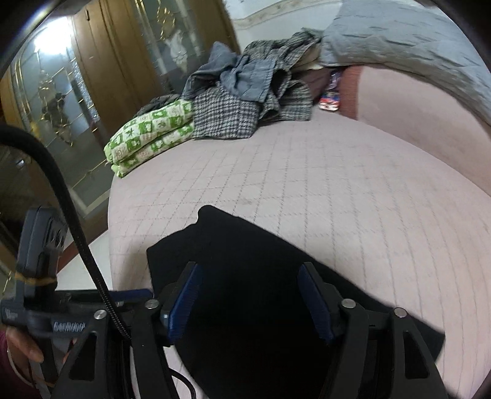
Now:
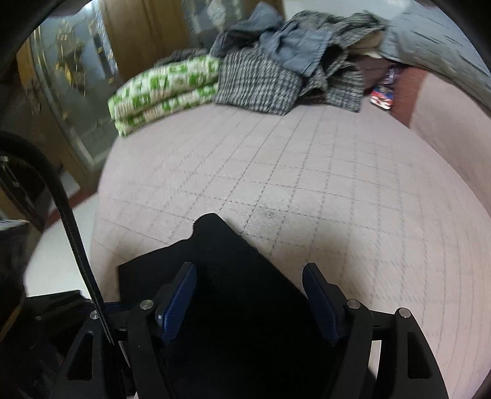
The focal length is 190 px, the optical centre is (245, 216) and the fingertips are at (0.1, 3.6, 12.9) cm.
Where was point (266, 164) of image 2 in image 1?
[241, 174]
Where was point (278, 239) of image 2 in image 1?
[256, 214]
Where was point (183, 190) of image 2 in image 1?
[184, 202]
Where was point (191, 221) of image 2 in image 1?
[194, 217]
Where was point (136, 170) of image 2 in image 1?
[142, 197]
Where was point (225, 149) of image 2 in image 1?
[209, 170]
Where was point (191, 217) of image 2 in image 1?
[194, 216]
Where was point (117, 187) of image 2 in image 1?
[128, 212]
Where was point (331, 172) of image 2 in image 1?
[288, 168]
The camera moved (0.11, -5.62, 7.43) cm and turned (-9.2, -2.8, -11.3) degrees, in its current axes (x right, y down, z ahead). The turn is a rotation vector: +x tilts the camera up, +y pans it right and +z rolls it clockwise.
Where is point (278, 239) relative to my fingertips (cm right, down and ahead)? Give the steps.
Same point in image 1: (256, 214)
Lens distortion: small
Corrected for the turn = (256, 214) rotated by (9.2, 2.8, 11.3) degrees = (269, 186)
Shift in y = 186 − 239 = -53 px
Pixels from centre = 186 − 216 = -30 px
Depth = (focal length × move down − pixels from centre × move ahead) / shift = (190 × (-5.62) − (-30) × 7.43) / (-53) = (-1067.8 − (-222.9)) / (-53) = -844.9 / (-53) = 15.9 cm
Right of the camera = (x − centre x) × depth / focal length = (278 − 245) × 15.9 / 190 = 2.8 cm
Down from the camera = (y − centre y) × depth / focal length = (239 − 216) × 15.9 / 190 = 1.9 cm
From the fingertips = (right, down, depth) − fingertips = (2.8, 1.9, 15.9) − (0.1, 3.6, 12.9) = (2.7, -1.7, 3.0) cm
Would the fingertips close on that exact spot? no
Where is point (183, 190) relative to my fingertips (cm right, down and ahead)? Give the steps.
Same point in image 1: (184, 202)
Lens distortion: small
Corrected for the turn = (184, 202) rotated by (9.2, 2.8, 11.3) degrees = (199, 160)
Shift in y = 160 − 190 = -30 px
Pixels from centre = 160 − 216 = -56 px
Depth = (focal length × move down − pixels from centre × move ahead) / shift = (190 × (-5.62) − (-56) × 7.43) / (-30) = (-1067.8 − (-416.08)) / (-30) = -651.72 / (-30) = 21.7 cm
Right of the camera ≈ -7.4 cm
Down from the camera ≈ -3.1 cm
From the fingertips = (right, down, depth) − fingertips = (-7.4, -3.1, 21.7) − (0.1, 3.6, 12.9) = (-7.5, -6.7, 8.8) cm
Would the fingertips close on that exact spot? no
